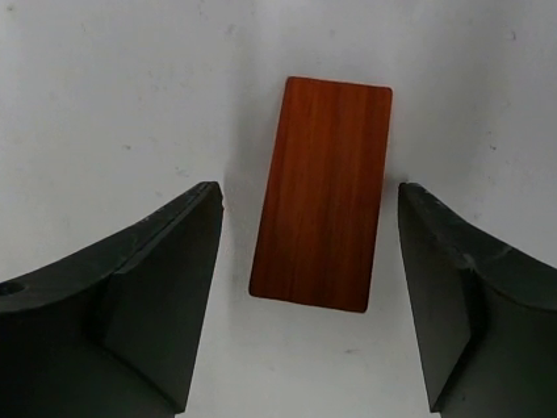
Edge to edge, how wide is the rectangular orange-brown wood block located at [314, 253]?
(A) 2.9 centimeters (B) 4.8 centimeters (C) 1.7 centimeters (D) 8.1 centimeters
(A) 2.9 centimeters

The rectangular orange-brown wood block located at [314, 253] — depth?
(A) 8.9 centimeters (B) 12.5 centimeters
(B) 12.5 centimeters

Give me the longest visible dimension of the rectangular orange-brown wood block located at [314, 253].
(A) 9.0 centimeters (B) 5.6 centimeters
(B) 5.6 centimeters

